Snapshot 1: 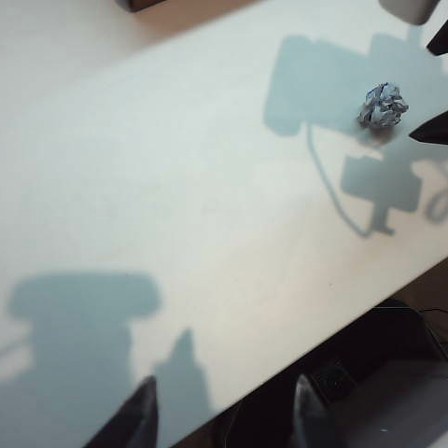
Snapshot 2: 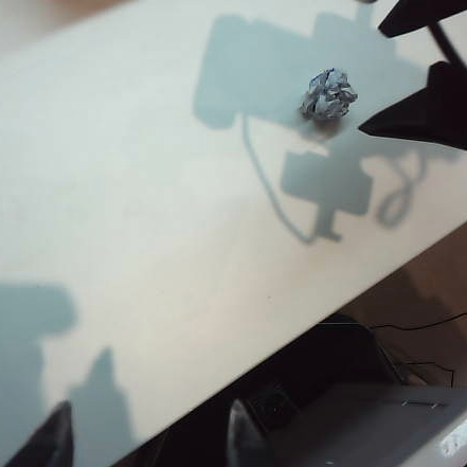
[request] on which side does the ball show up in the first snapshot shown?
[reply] Right.
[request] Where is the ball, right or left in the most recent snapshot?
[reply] Right.
